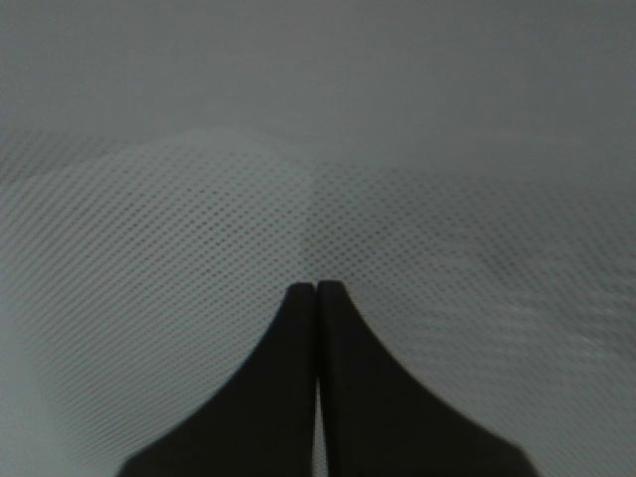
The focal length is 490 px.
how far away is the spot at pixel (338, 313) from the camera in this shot Approx. 100 mm
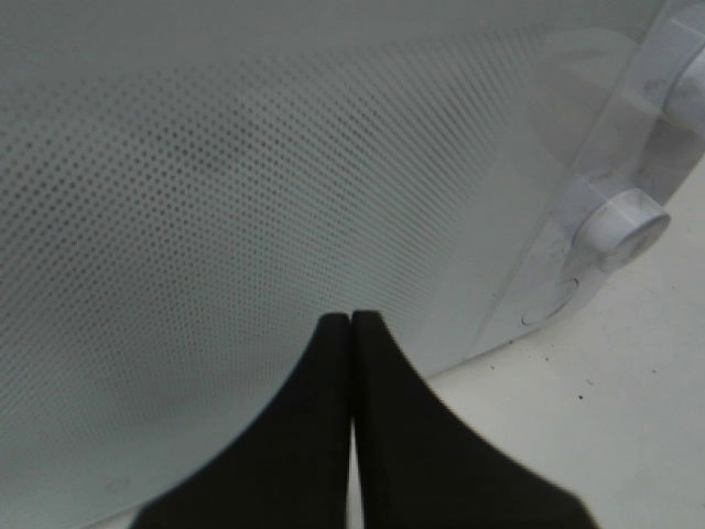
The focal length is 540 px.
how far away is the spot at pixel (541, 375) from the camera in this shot Approx. 312 mm
